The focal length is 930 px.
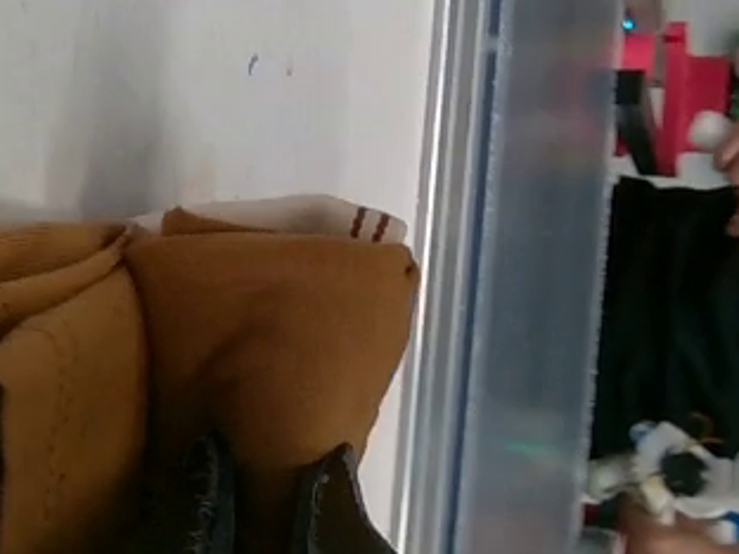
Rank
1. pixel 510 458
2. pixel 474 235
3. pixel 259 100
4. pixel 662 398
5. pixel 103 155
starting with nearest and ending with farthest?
pixel 103 155
pixel 259 100
pixel 474 235
pixel 510 458
pixel 662 398

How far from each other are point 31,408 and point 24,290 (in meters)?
0.016

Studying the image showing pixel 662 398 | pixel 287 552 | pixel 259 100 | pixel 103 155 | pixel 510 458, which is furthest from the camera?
pixel 662 398

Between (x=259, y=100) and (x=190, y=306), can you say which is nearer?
(x=190, y=306)

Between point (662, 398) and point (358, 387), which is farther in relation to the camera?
point (662, 398)

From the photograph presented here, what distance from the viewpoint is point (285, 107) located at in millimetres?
203

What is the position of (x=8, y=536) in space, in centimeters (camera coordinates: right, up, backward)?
(-3.8, -2.7, -9.5)

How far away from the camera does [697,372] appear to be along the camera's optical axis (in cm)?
101.8

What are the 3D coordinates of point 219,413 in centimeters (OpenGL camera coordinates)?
(-2.0, -1.8, -12.3)

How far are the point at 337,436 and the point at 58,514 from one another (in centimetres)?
3.9

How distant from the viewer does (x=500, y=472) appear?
0.457 meters

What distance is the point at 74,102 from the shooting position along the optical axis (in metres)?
0.134

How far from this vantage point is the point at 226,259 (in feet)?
0.413

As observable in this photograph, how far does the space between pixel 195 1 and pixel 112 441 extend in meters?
0.085

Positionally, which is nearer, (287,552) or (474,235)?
(287,552)

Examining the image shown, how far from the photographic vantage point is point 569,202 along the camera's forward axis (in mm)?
599

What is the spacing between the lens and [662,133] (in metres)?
1.035

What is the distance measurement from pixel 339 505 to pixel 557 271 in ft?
1.578

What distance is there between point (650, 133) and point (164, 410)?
0.933 metres

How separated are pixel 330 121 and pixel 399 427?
12.3cm

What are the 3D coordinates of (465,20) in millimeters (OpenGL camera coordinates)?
(34, 92, -336)

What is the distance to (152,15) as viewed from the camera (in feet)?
0.496

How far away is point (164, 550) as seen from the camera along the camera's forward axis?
0.312 ft
